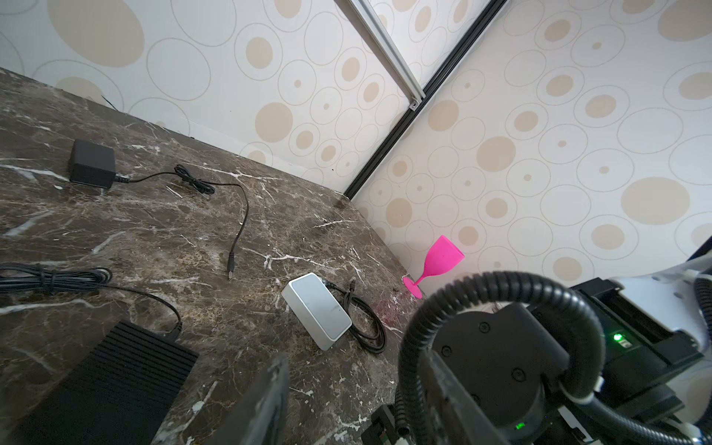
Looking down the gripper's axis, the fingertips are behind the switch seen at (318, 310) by 211 millimeters.
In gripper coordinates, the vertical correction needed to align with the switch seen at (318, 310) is 183 millimeters down.
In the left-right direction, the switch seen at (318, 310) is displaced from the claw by 47 millimeters to the left.
